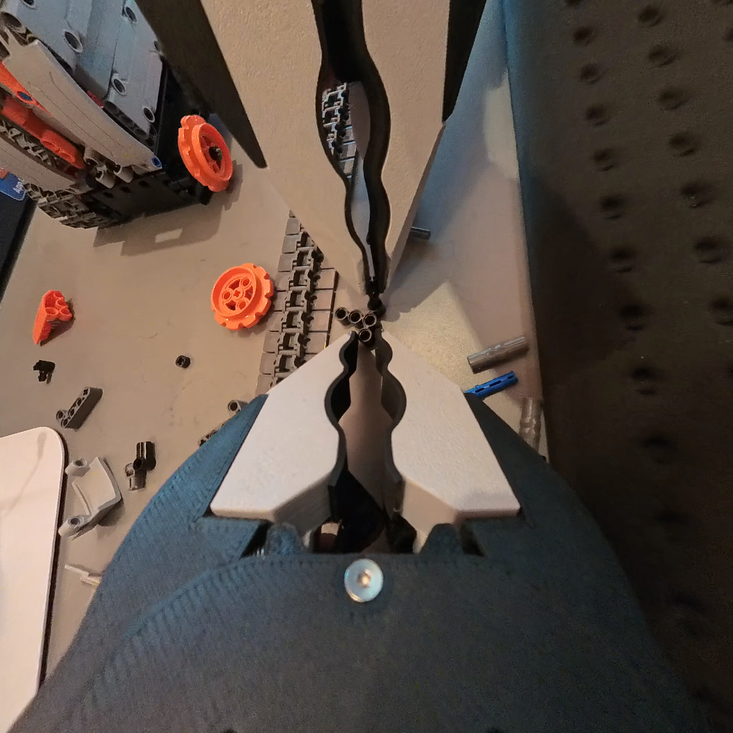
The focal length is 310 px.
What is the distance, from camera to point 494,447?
77 mm

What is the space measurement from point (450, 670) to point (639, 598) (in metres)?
0.087

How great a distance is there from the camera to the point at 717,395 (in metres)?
0.093

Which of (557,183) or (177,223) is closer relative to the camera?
(557,183)

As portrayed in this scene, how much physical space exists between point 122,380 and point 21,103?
0.153 m

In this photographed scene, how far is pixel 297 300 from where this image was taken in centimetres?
17.2

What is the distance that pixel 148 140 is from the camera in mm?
187

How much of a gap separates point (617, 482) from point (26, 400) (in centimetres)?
35.9

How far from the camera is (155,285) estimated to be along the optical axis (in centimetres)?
21.5

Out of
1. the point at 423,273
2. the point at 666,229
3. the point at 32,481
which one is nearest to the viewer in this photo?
the point at 666,229

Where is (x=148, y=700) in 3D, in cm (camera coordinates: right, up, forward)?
(-2.7, -4.1, 3.8)

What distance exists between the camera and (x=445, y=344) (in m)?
0.143

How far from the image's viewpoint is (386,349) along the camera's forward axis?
0.119m

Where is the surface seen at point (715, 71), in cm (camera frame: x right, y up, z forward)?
(13.0, 11.0, 11.4)

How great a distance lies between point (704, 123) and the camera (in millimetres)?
111

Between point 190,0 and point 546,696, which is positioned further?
point 190,0

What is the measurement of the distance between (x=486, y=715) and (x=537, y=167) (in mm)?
172

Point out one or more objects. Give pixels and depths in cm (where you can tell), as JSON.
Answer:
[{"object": "white board", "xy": [23, 535], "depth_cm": 19.4}, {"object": "blue pin", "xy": [491, 384], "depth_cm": 12.9}, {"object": "loose orange wheel", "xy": [242, 295], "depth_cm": 17.5}, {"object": "black foam wall", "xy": [634, 277], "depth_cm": 10.7}, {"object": "grey connector", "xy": [498, 354], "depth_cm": 12.9}, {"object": "grey track chain", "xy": [301, 313]}]
